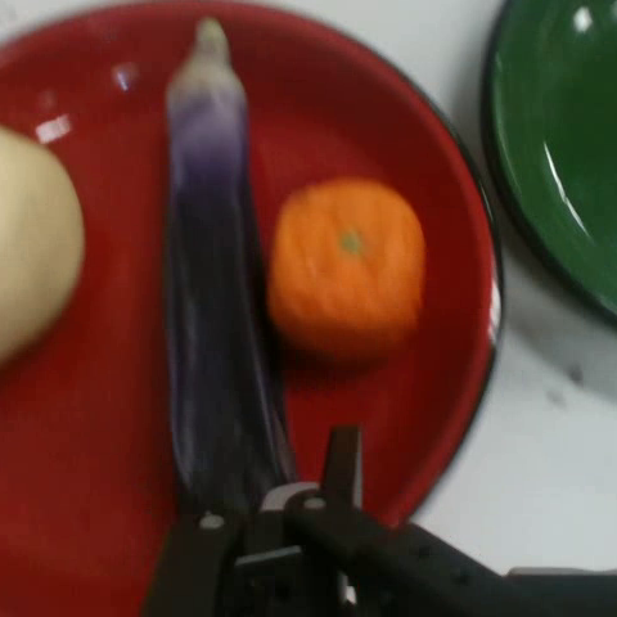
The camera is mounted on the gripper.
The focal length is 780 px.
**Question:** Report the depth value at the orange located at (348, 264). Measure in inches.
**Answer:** 9.8 in

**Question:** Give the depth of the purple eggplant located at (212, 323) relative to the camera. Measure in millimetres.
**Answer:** 257 mm

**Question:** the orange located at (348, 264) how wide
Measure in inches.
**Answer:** 2.0 in

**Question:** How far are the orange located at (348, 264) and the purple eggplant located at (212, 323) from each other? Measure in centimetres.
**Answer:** 5.0 cm

